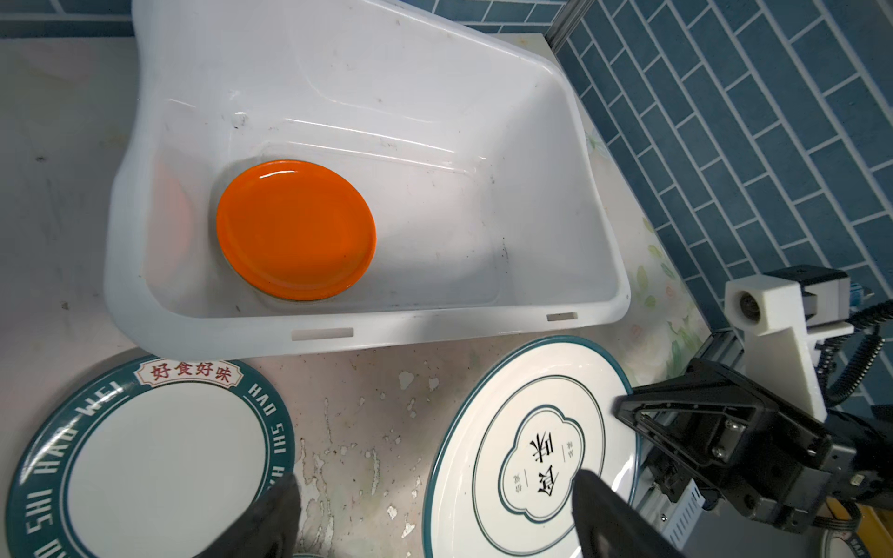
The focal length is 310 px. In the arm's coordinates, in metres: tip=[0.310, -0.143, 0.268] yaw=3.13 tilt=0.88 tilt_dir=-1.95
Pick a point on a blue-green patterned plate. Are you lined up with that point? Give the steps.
Blue-green patterned plate: pixel (165, 446)
Spot straight below the gripper: (330, 443)
Error right in the picture ≈ -0.134 m
Error up in the picture ≈ 0.002 m
Picture right, in the arm's axes = (cos(yaw), sin(yaw)) = (cos(3.13), sin(3.13)) = (-1.000, 0.012)
Picture up, in the arm's axes = (-sin(yaw), cos(yaw)) = (-0.012, -1.000)
Move = error right × picture right + error up × picture up = -0.134 × (-1.000, 0.012) + 0.002 × (-0.012, -1.000) = (0.134, -0.004) m
New position = tip + move = (0.310, -0.143) + (0.134, -0.004) = (0.444, -0.147) m
Distance to move = √(0.134² + (-0.004)²) = 0.134 m
Lined up (within 0.02 m)? 0.134 ≥ 0.02, so no
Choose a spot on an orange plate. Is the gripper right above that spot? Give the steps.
Orange plate: pixel (296, 225)
Spot straight below the gripper: (330, 443)
Error right in the picture ≈ -0.058 m
Error up in the picture ≈ 0.201 m
Picture right, in the arm's axes = (cos(yaw), sin(yaw)) = (cos(3.13), sin(3.13)) = (-1.000, 0.012)
Picture up, in the arm's axes = (-sin(yaw), cos(yaw)) = (-0.012, -1.000)
Move = error right × picture right + error up × picture up = -0.058 × (-1.000, 0.012) + 0.201 × (-0.012, -1.000) = (0.056, -0.202) m
New position = tip + move = (0.310, -0.143) + (0.056, -0.202) = (0.366, -0.345) m
Distance to move = √(0.056² + (-0.202)²) = 0.210 m
Lined up (within 0.02 m)? 0.210 ≥ 0.02, so no
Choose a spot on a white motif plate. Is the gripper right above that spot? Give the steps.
White motif plate: pixel (535, 427)
Spot straight below the gripper: (330, 443)
Error right in the picture ≈ 0.105 m
Error up in the picture ≈ 0.014 m
Picture right, in the arm's axes = (cos(yaw), sin(yaw)) = (cos(3.13), sin(3.13)) = (-1.000, 0.012)
Picture up, in the arm's axes = (-sin(yaw), cos(yaw)) = (-0.012, -1.000)
Move = error right × picture right + error up × picture up = 0.105 × (-1.000, 0.012) + 0.014 × (-0.012, -1.000) = (-0.105, -0.013) m
New position = tip + move = (0.310, -0.143) + (-0.105, -0.013) = (0.205, -0.156) m
Distance to move = √((-0.105)² + (-0.013)²) = 0.106 m
Lined up (within 0.02 m)? 0.106 ≥ 0.02, so no
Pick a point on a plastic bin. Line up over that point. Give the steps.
Plastic bin: pixel (364, 88)
Spot straight below the gripper: (330, 443)
Error right in the picture ≈ -0.006 m (measured parallel to the ground, though from here the point appears right of the landing spot)
Error up in the picture ≈ 0.368 m
Picture right, in the arm's axes = (cos(yaw), sin(yaw)) = (cos(3.13), sin(3.13)) = (-1.000, 0.012)
Picture up, in the arm's axes = (-sin(yaw), cos(yaw)) = (-0.012, -1.000)
Move = error right × picture right + error up × picture up = -0.006 × (-1.000, 0.012) + 0.368 × (-0.012, -1.000) = (0.002, -0.368) m
New position = tip + move = (0.310, -0.143) + (0.002, -0.368) = (0.312, -0.511) m
Distance to move = √(0.002² + (-0.368)²) = 0.368 m
Lined up before the move (within 0.02 m)? 0.368 ≥ 0.02, so no
